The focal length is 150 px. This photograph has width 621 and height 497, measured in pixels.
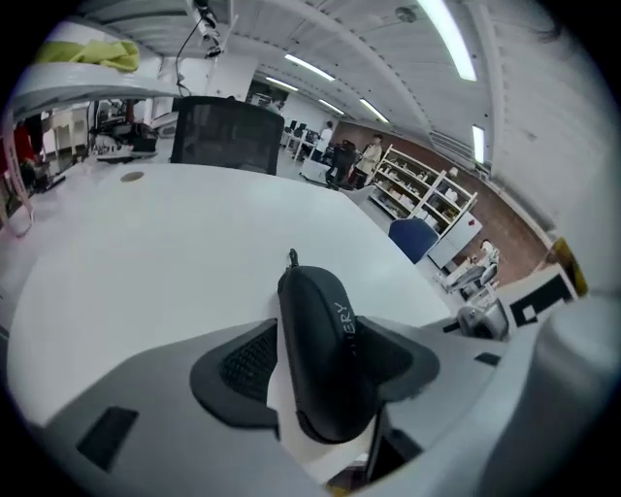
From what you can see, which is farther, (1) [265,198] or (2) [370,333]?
(1) [265,198]

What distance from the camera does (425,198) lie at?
10.606ft

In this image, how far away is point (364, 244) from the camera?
37.3cm

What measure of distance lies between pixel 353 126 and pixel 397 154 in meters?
2.35

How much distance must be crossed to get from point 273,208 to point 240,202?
71mm

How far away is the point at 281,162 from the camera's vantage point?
3.69 metres

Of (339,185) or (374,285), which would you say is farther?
(339,185)

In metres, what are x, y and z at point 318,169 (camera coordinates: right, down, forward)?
(0.129, -1.825, 3.217)

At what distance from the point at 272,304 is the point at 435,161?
505.0 centimetres

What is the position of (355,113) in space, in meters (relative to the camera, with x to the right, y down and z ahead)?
(1.541, -4.882, 4.137)

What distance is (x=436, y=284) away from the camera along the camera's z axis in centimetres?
238.9

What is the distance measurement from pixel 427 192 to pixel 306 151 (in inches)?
152.55

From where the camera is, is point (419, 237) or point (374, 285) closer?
point (374, 285)

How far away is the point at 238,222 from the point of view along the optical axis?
0.764 ft

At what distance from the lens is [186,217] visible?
189mm

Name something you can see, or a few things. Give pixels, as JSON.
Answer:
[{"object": "case", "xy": [313, 305]}]

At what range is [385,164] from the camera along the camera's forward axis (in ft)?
13.64

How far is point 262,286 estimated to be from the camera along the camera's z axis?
17.1cm
